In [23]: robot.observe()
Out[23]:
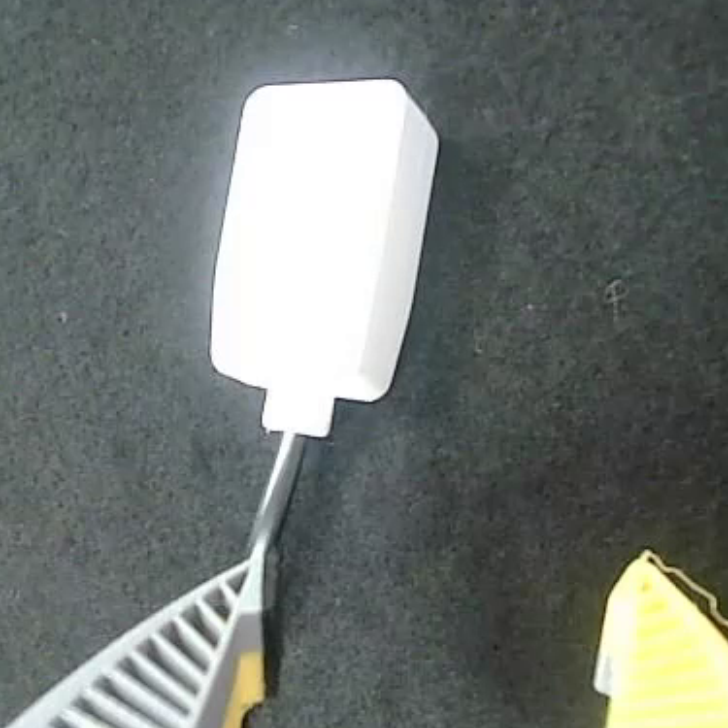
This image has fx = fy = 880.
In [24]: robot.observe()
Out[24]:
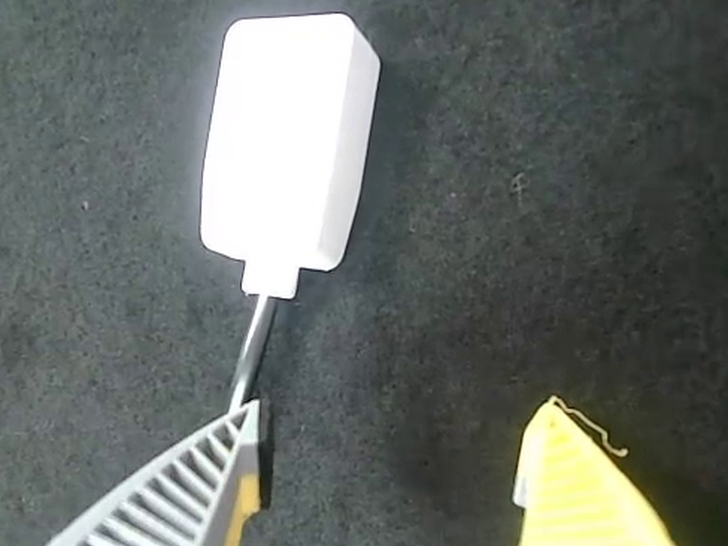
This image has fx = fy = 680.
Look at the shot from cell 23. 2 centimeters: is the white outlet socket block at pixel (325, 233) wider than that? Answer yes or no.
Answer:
yes
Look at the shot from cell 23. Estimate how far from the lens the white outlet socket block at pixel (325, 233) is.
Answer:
14 centimeters, roughly.
